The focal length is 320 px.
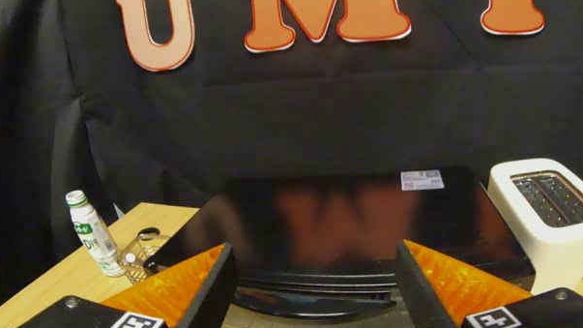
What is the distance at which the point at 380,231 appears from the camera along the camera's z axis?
264 mm

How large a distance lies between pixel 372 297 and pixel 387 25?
51.7 cm

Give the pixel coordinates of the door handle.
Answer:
(307, 302)

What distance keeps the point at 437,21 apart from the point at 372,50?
0.466ft

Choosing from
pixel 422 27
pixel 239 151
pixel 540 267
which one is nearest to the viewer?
pixel 540 267

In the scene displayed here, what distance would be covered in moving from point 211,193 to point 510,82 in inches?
29.35

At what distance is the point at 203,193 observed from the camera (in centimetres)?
80.7

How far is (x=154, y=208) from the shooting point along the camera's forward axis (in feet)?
2.378

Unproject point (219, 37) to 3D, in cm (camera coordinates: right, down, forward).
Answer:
(-15.8, -30.3, 61.1)

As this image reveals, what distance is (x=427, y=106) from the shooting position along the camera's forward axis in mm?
556

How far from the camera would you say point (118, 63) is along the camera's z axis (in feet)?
2.362

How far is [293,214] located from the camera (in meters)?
0.315

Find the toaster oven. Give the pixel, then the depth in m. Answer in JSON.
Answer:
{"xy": [327, 232], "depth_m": 0.277}

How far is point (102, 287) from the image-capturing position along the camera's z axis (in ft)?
1.401

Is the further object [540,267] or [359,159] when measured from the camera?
[359,159]

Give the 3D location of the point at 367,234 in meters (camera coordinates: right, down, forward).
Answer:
(0.064, 0.071, 0.263)

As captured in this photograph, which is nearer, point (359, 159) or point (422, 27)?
point (422, 27)

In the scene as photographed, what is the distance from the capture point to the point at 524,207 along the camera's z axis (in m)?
0.267

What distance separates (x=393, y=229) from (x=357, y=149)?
0.387 metres
